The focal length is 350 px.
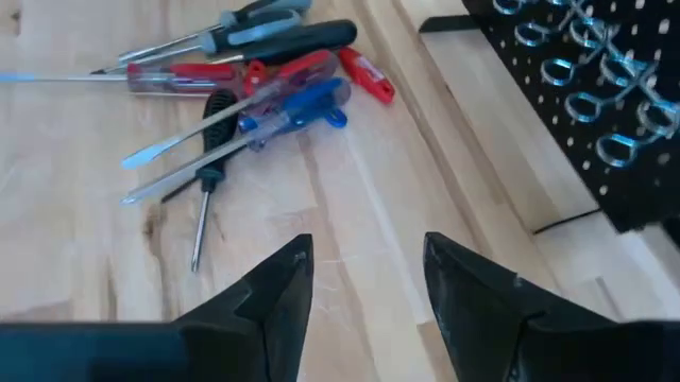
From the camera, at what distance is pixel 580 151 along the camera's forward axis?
0.30m

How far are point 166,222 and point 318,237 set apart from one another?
0.376 feet

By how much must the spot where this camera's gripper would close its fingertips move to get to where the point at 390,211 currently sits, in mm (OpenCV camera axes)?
(33, 0, 180)

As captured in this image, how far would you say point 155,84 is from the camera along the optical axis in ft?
0.97

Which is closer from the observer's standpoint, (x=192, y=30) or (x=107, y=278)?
(x=107, y=278)

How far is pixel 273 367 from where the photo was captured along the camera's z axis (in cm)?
6.3

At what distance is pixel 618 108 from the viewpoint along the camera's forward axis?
26.1 centimetres

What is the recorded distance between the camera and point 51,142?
27.1 cm

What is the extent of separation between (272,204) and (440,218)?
0.14 m

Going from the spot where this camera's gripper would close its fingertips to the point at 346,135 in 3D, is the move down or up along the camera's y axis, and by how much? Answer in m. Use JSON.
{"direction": "up", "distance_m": 0.069}

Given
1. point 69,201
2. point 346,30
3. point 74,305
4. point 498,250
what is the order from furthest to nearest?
point 346,30
point 498,250
point 69,201
point 74,305

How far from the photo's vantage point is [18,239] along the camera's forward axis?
23.6 cm

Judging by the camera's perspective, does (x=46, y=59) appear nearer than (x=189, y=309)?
No

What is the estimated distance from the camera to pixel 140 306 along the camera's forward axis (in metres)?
0.23

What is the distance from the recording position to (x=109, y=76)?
0.994ft

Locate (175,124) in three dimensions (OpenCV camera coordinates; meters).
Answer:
(-0.140, -0.056, 0.295)

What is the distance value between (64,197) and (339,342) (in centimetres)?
22.8

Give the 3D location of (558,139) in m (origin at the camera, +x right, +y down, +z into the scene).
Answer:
(0.208, -0.047, 0.323)

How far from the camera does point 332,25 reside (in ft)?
1.12

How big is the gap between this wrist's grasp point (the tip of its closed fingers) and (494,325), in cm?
4.6

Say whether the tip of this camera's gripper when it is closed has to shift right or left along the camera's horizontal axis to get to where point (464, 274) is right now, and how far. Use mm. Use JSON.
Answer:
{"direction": "right", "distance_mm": 19}

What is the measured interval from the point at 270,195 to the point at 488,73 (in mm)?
281

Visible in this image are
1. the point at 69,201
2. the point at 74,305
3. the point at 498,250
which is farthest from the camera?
the point at 498,250

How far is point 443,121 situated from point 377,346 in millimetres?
219

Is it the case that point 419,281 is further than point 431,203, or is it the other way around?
point 431,203

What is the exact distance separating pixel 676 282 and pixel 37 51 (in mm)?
603

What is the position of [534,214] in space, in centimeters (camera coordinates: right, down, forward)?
(17.8, 2.3, 31.0)
